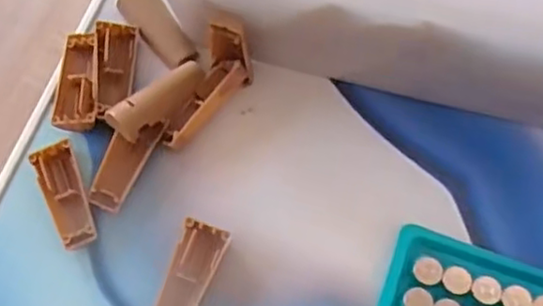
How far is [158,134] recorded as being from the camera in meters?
0.302

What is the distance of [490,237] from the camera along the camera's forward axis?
11.78 inches

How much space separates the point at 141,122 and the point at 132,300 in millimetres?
80

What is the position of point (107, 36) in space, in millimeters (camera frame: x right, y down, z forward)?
(-81, -57, 316)

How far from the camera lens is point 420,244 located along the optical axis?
0.287 m

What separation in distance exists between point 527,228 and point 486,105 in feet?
0.184

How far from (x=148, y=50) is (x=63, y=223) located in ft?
0.318

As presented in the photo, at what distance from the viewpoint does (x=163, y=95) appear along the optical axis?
30.2cm

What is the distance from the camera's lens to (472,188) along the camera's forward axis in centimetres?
30.6

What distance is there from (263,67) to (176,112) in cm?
4.9

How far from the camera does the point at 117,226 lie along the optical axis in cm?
29.6

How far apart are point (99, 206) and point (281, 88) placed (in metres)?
0.103

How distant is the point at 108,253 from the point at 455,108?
0.564 ft

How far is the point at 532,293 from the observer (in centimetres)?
27.8

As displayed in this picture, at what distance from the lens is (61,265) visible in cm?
28.9

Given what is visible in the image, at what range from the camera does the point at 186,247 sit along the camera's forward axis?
0.933 ft

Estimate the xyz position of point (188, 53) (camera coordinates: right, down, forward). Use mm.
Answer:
(-41, -49, 322)

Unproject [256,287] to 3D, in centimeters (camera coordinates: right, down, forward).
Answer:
(-0.7, 5.8, 28.7)
